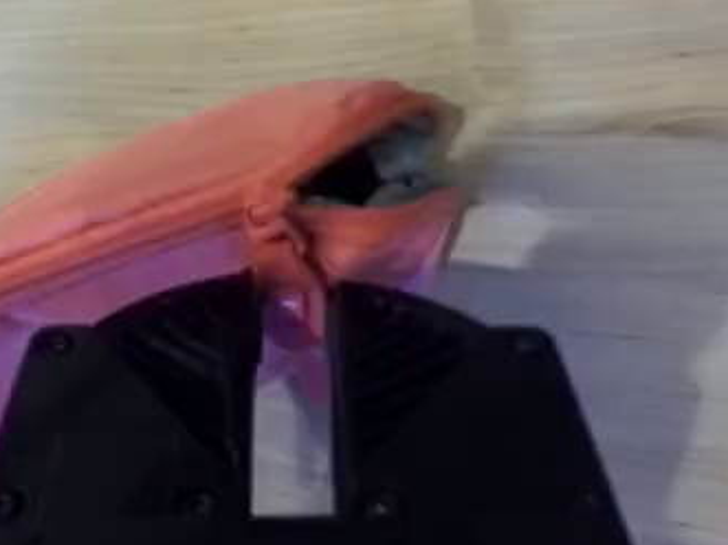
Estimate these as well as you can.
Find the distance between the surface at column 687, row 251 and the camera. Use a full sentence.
Along the camera's viewing axis, the surface at column 687, row 251 is 25.5 cm out.

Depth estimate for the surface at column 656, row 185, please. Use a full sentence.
The distance from the camera to the surface at column 656, row 185 is 25.6 cm.

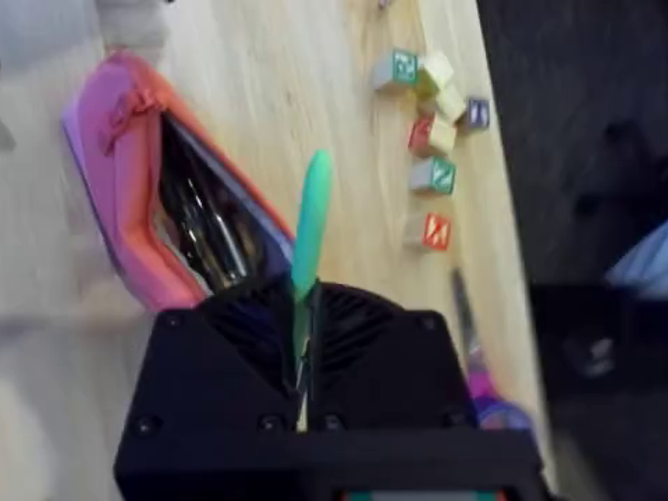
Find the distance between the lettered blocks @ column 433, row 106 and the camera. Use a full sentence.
Along the camera's viewing axis, the lettered blocks @ column 433, row 106 is 50.4 cm out.

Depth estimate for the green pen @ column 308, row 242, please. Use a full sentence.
The distance from the camera to the green pen @ column 308, row 242 is 18.2 cm.

